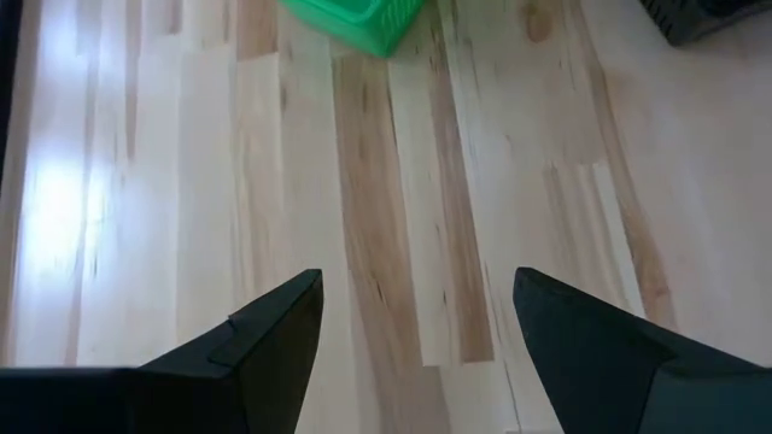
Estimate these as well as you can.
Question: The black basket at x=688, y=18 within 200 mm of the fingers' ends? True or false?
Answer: false

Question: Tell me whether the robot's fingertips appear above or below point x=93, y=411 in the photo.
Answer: above

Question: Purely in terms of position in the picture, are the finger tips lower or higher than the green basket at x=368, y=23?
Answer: lower

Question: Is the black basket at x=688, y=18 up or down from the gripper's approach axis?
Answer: up

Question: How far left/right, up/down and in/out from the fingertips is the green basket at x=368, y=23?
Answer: left by 23 mm, up by 88 mm, forward by 173 mm

